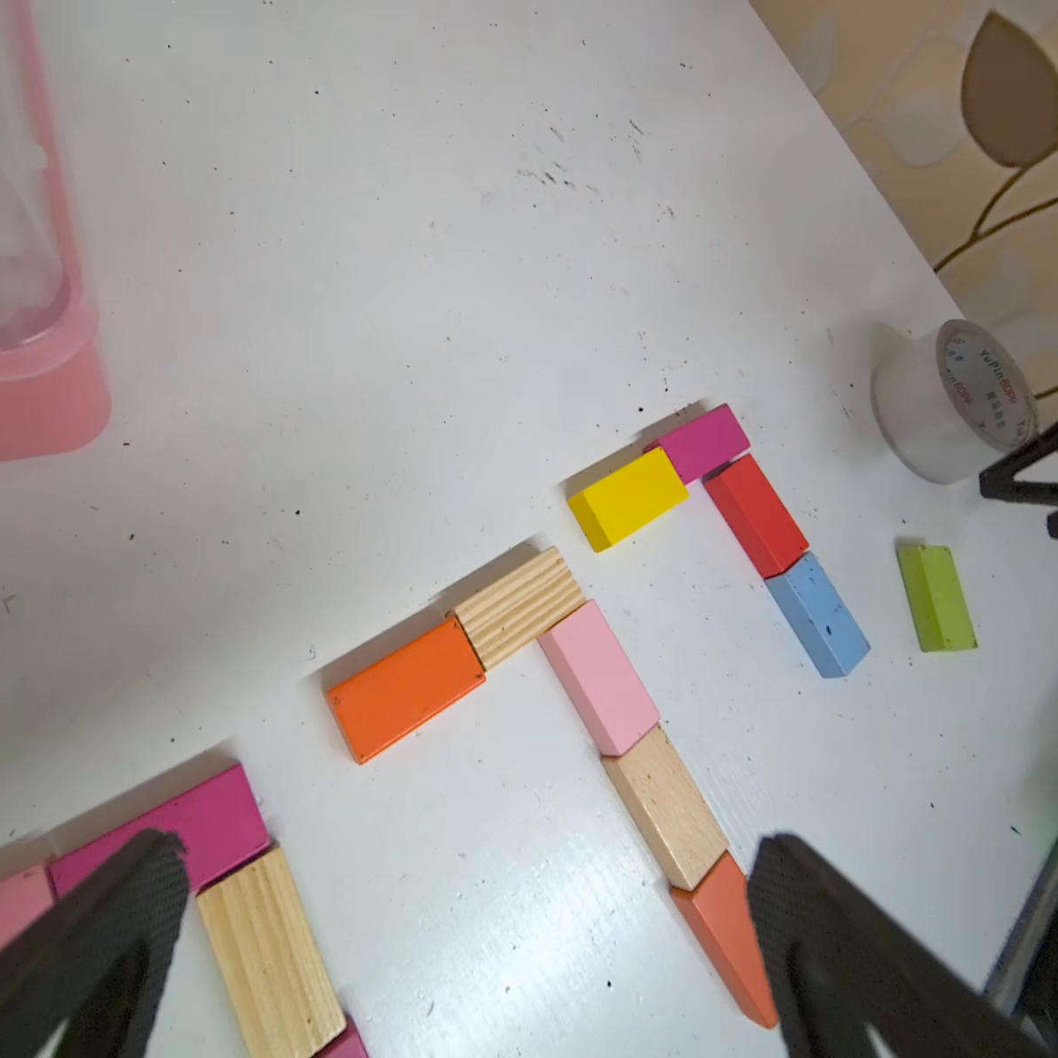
Can you tell how far the pink block at (589,659) is from the camera (cm)? Just the number.
=> 26.5
Looking at the pink block at (589,659), how wide is it (cm)? Just the number.
=> 3.1
Depth-wise, which is further back, the yellow block at (624,501) or the wood block at (283,997)?
=> yellow block
The blue block at (806,597) — depth (cm)? Just the number.
=> 32.4
